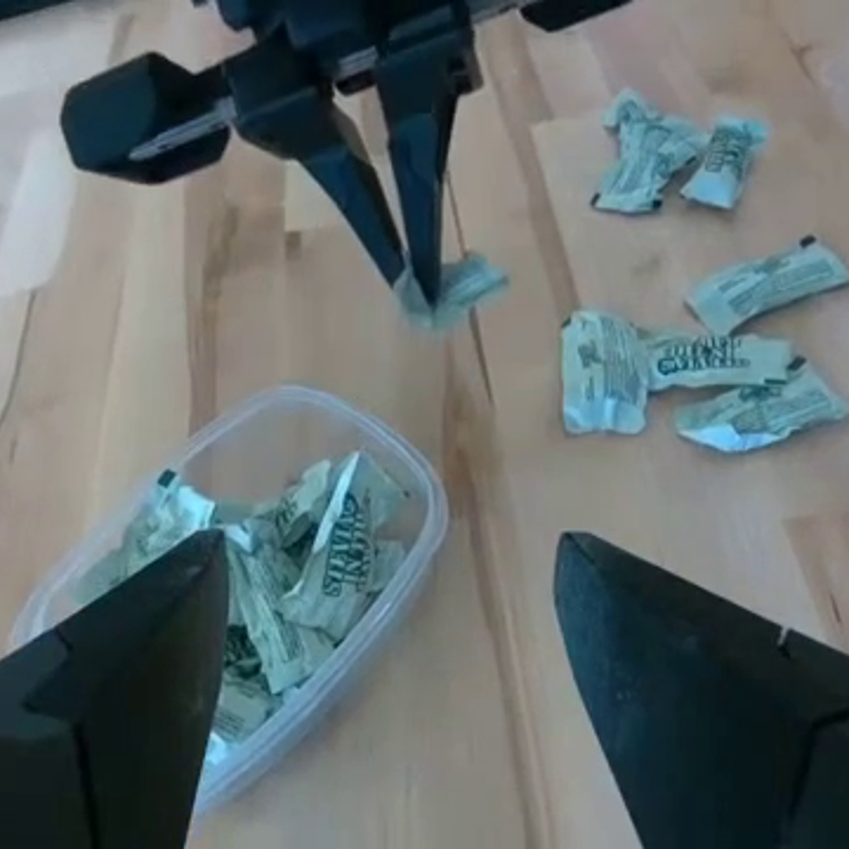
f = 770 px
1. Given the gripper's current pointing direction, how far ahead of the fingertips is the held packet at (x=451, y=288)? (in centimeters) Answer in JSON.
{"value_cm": 15.8}
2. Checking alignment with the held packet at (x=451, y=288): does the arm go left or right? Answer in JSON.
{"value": "right"}
